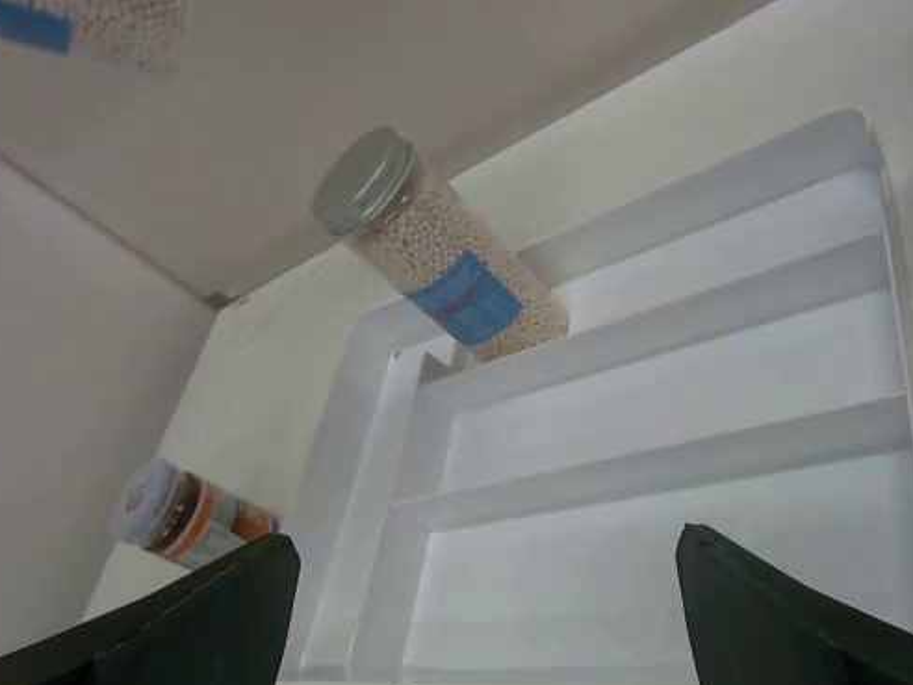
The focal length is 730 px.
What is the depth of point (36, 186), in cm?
79.5
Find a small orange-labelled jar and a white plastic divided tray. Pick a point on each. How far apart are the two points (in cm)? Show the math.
Small orange-labelled jar: pixel (179, 516), depth ≈ 48.3 cm
White plastic divided tray: pixel (488, 518), depth ≈ 39.6 cm
Offset across the image ≈ 20.9 cm
Depth offset = 48.3 - 39.6 = 8.7 cm
Straight-line distance = √(offset across the image² + depth offset²) = √(20.9² + 8.7²) = 22.6 cm
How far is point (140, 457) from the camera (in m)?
0.84
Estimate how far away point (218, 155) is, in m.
0.70
